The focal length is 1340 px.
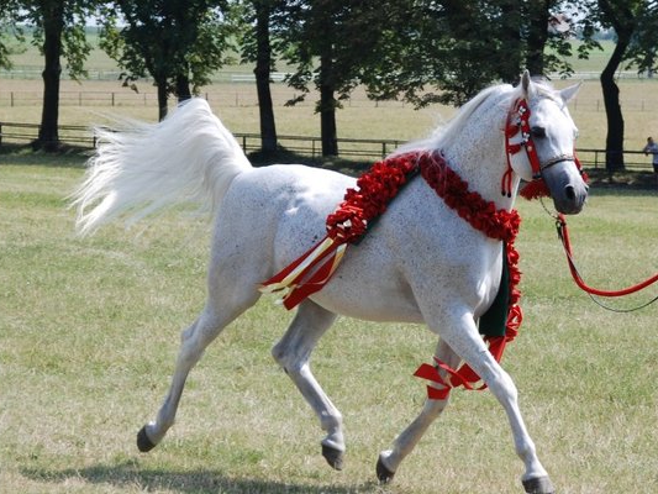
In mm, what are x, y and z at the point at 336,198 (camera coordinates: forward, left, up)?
(8172, -45, 298)

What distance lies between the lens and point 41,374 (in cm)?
1080

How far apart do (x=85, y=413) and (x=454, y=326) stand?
3344 millimetres

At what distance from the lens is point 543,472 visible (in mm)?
6853

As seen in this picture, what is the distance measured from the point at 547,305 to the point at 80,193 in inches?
291

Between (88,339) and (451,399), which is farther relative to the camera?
(88,339)

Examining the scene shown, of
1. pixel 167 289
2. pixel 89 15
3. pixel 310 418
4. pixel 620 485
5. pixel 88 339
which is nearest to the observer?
pixel 620 485

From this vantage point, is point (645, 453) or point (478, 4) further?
point (478, 4)

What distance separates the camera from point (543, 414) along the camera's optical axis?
9.76 metres

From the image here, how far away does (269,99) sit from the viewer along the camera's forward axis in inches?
1932

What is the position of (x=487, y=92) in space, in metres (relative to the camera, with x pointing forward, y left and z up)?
(7.57, -0.90, 0.88)

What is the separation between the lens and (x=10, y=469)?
25.5 feet

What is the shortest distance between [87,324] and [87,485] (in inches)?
231

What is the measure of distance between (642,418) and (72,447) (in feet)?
13.5

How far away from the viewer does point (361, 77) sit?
46182mm

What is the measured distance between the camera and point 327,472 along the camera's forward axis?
8117 mm

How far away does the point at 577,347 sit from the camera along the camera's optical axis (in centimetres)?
1252

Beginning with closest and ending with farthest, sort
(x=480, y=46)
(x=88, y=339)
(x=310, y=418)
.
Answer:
(x=310, y=418) → (x=88, y=339) → (x=480, y=46)

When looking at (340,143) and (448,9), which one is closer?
(448,9)

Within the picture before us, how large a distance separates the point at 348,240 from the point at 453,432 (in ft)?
7.10

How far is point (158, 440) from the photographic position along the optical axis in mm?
8358

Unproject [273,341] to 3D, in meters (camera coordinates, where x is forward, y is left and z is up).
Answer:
(12.42, 0.52, -0.88)

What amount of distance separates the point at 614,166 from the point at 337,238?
38.0 m
